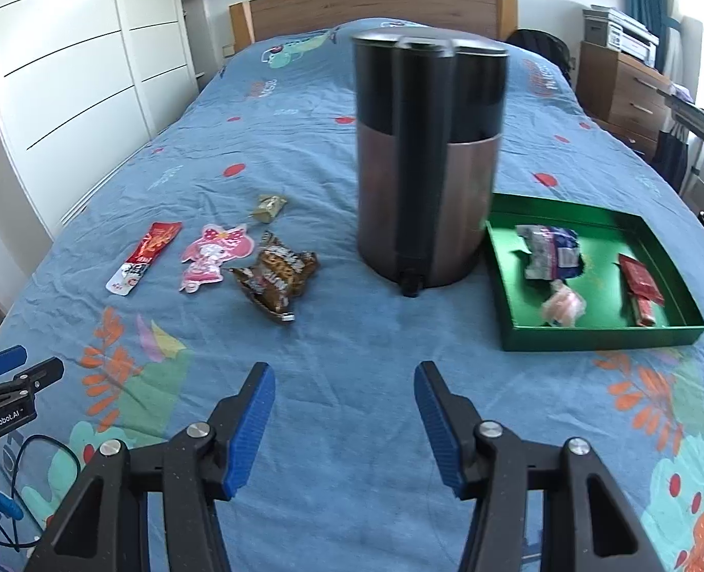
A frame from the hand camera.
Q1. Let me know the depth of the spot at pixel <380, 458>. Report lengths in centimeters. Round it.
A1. 20

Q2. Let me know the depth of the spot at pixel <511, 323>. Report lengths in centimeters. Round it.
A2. 24

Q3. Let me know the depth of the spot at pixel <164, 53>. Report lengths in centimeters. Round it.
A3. 108

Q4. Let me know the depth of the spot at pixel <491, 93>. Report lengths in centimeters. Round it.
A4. 19

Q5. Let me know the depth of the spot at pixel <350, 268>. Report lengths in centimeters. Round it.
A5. 33

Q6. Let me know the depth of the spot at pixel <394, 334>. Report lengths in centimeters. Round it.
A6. 27

